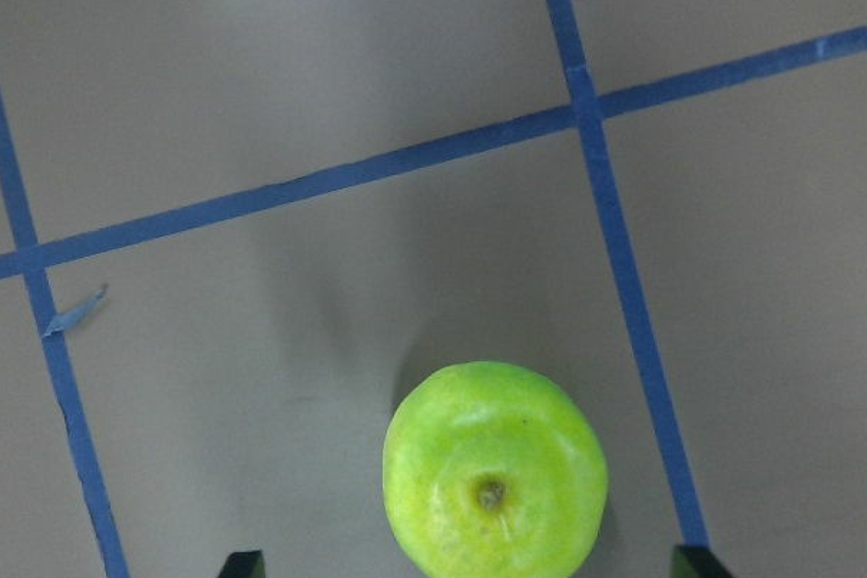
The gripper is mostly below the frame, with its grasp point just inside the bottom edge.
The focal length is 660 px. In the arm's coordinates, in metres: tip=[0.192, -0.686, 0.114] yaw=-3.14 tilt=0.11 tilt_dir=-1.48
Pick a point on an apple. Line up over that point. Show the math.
Apple: pixel (496, 476)
Spot straight below the gripper: (453, 498)
Error right in the image ~ 0.014 m
Error up in the image ~ 0.007 m
Image right, in the arm's axes = (cos(yaw), sin(yaw)) = (cos(-3.14), sin(-3.14)) = (-1.000, -0.002)
Image up, in the arm's axes = (-sin(yaw), cos(yaw)) = (0.002, -1.000)
Move = error right * image right + error up * image up = 0.014 * (-1.000, -0.002) + 0.007 * (0.002, -1.000) = (-0.014, -0.007) m
Goal = tip + move = (0.192, -0.686) + (-0.014, -0.007) = (0.178, -0.693) m
Distance to move = sqrt((-0.014)**2 + (-0.007)**2) = 0.016 m
Lined up already (within 0.02 m)? 0.016 < 0.02, so yes
